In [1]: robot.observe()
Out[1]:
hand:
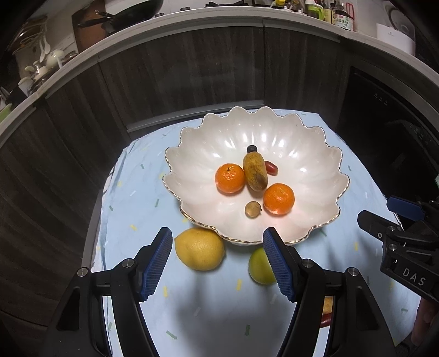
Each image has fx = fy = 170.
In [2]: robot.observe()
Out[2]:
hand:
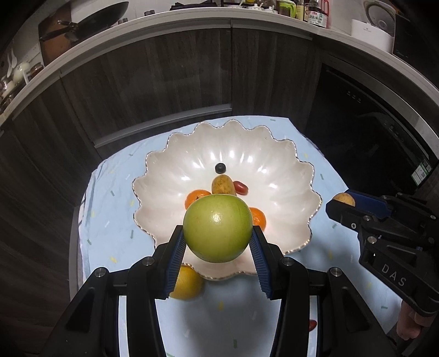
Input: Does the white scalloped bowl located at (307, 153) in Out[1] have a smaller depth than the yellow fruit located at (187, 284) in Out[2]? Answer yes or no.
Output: No.
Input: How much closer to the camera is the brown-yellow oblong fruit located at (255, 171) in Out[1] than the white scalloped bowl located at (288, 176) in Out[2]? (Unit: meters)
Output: 0.051
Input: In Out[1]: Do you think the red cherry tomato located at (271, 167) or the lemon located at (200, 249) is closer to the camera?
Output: lemon
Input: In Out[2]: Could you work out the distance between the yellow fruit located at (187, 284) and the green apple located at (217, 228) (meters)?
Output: 0.128
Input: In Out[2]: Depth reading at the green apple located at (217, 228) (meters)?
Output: 0.092
